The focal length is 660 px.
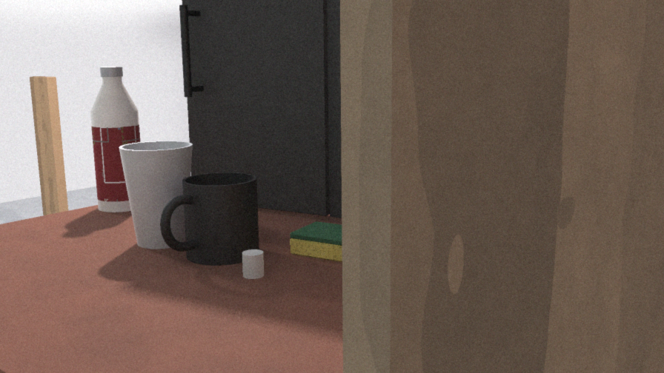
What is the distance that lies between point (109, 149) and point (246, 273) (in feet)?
1.21

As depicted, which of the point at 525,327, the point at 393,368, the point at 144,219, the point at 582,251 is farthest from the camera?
the point at 144,219

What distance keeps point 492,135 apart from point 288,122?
0.64 meters

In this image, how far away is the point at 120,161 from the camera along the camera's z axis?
91.1 centimetres

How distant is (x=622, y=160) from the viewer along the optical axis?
1.288ft

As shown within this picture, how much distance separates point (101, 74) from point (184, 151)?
0.836ft

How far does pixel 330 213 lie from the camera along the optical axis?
88.4 centimetres

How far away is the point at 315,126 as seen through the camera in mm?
862

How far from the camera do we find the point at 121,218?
2.907ft

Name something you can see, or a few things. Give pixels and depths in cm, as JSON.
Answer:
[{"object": "bottle", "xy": [111, 135], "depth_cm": 90.2}, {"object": "mug", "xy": [216, 217], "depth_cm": 67.5}, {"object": "cup", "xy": [155, 186], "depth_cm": 72.5}, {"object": "cap", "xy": [253, 263], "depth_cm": 63.9}]

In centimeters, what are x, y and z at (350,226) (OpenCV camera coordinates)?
(0.6, 1.3, 22.1)

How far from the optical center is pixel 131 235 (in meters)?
0.80

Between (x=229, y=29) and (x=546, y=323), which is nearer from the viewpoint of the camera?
(x=546, y=323)

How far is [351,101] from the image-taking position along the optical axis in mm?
212

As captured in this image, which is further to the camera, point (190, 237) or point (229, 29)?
point (229, 29)

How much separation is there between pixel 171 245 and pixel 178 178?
0.317 feet

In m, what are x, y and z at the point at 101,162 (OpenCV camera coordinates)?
(-0.317, -0.033, 0.912)

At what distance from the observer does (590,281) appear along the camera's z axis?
0.37 m
